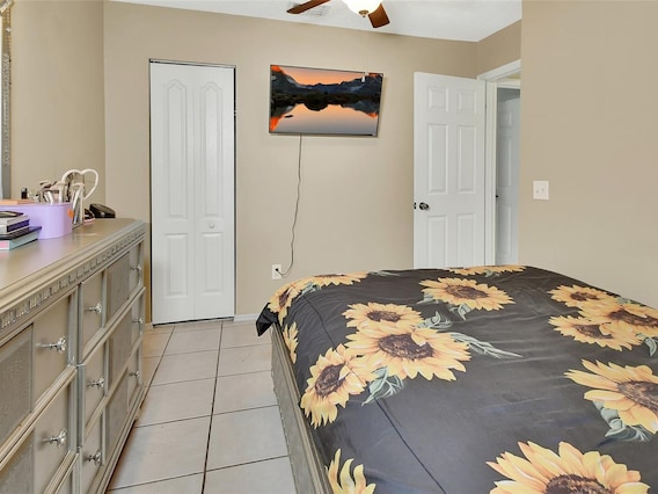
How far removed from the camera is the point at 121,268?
1.64m

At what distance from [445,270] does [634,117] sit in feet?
3.74

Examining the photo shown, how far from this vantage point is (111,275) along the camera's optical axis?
1509 mm

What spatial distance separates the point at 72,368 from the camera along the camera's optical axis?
1139 mm

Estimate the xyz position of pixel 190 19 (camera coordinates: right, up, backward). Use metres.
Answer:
(-1.04, 1.72, -3.25)

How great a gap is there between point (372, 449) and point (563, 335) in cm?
75

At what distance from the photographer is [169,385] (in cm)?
240

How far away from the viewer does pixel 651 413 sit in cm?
78

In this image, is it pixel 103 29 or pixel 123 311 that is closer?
pixel 123 311

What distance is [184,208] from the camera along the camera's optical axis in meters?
3.36

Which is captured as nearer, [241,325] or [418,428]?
[418,428]

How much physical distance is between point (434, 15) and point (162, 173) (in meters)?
2.45

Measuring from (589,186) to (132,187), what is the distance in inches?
120

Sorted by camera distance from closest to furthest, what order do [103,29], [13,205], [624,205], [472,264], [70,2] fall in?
[13,205] < [624,205] < [70,2] < [103,29] < [472,264]

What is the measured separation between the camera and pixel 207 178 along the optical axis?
3368mm

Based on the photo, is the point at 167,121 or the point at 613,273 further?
the point at 167,121

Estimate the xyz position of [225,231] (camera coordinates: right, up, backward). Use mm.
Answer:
(-830, 125, -3438)

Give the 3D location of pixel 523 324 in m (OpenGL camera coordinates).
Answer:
(0.59, -0.24, -1.27)

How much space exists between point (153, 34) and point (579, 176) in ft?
10.1

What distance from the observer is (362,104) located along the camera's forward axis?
11.6 feet

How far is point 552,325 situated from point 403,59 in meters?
3.06

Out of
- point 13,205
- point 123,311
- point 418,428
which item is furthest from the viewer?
point 123,311

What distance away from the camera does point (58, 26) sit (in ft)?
7.61
